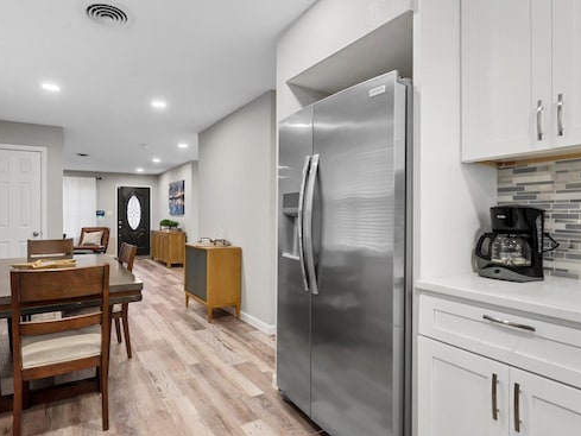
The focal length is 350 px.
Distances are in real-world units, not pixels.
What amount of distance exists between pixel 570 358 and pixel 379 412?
0.77m

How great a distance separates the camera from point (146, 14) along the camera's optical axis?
2.13 meters

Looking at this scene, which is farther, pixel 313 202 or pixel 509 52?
pixel 313 202

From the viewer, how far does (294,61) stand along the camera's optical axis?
92.4 inches

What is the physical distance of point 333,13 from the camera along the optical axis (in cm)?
199

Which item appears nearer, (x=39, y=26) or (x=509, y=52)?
(x=509, y=52)

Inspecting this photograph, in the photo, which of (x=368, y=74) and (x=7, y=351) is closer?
(x=368, y=74)

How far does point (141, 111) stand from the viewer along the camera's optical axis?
13.6 ft

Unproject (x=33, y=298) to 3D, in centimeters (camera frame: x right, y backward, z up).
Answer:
(-125, -163, -39)

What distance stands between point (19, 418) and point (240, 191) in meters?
2.90

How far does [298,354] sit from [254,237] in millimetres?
1881

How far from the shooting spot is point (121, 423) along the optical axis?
1999 mm

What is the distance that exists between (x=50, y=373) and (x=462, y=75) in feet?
8.35

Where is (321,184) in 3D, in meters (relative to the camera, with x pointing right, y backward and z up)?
(0.16, -1.91, 0.18)

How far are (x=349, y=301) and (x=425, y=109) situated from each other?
0.95 meters

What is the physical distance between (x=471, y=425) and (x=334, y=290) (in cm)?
74

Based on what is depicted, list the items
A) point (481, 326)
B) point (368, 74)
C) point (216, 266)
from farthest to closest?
point (216, 266) > point (368, 74) > point (481, 326)

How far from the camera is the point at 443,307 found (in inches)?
58.3

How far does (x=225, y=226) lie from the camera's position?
14.9 feet

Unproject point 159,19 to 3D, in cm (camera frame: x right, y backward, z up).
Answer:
(-85, -219, 129)

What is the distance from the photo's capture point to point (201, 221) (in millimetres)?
5282

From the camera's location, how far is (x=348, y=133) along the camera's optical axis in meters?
1.74

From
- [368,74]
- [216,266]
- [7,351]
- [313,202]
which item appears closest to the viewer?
[313,202]
